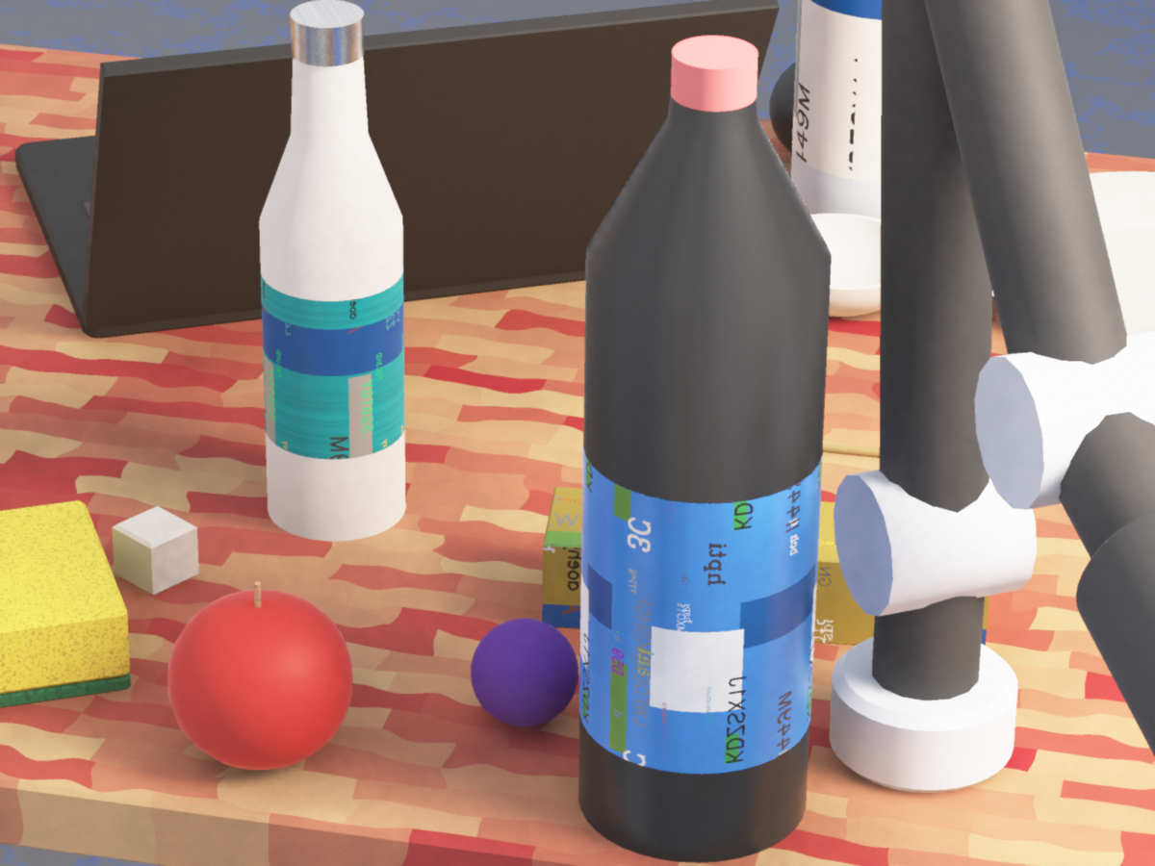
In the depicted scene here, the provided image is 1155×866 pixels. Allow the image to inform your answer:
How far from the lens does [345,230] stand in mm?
1637

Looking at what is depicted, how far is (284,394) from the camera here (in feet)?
5.502

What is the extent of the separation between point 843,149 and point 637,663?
53.6 centimetres

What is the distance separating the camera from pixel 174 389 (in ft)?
5.984

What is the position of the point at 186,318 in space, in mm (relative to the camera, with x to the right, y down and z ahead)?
(-185, -54, 1874)

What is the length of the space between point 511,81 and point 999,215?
1.441 ft

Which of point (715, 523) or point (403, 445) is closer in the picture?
point (715, 523)

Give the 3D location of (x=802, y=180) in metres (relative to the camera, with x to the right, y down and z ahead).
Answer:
(0.111, -0.125, 1.964)

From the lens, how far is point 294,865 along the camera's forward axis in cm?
152.3

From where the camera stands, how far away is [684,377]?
4.580 ft

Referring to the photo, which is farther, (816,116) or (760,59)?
(816,116)

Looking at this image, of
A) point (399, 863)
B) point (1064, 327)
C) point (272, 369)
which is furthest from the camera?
point (272, 369)

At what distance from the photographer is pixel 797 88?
195.2 cm

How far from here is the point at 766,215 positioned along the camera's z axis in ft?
4.554

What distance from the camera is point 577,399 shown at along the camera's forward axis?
1.819m

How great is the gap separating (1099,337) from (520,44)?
0.453 meters

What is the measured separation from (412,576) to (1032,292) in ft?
1.274
